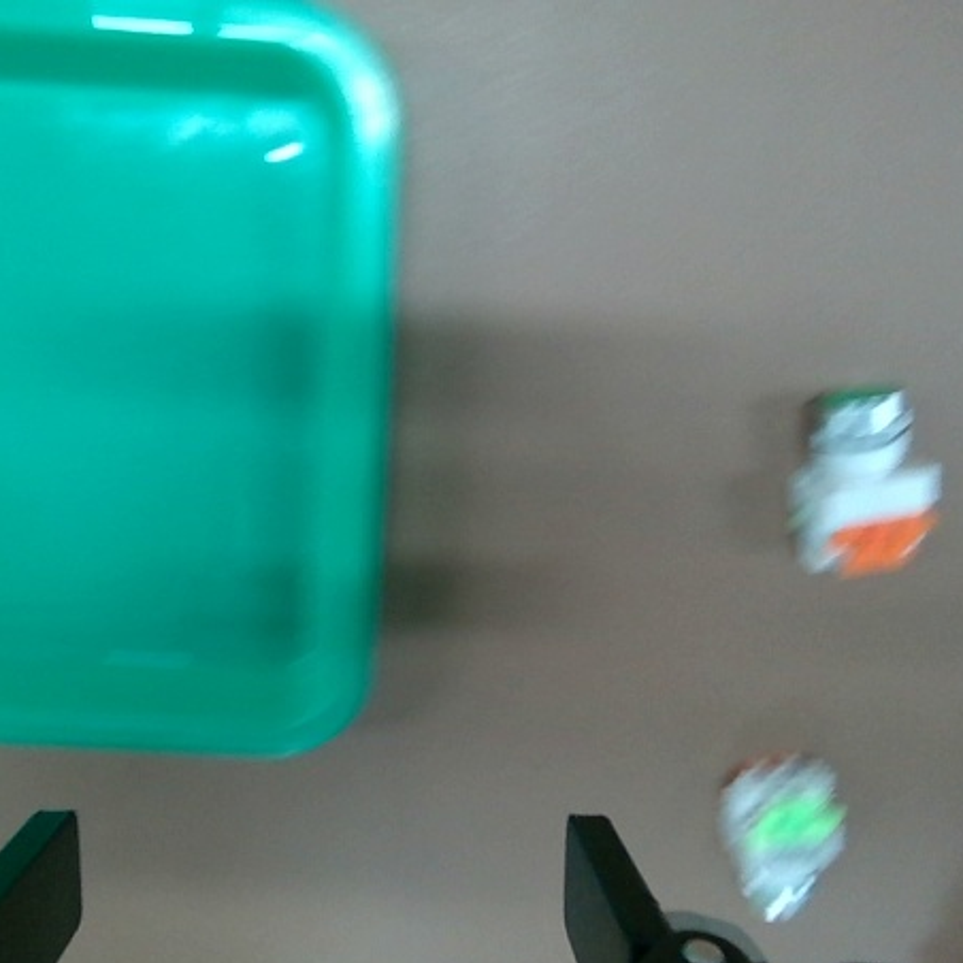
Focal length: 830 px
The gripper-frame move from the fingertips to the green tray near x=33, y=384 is 11.8 centimeters to the left, 10.0 centimeters up and 15.1 centimeters forward.
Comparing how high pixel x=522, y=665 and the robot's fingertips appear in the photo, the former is higher.
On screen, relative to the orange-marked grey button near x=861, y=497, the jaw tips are lower.
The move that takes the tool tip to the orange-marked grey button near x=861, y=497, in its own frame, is 18.5 centimeters to the right, 5.9 centimeters up and 13.7 centimeters forward.
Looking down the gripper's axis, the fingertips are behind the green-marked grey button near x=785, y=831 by 18.0 centimeters.
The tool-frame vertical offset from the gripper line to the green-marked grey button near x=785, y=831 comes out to 8.7 centimeters down.
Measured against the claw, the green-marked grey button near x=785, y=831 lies right.
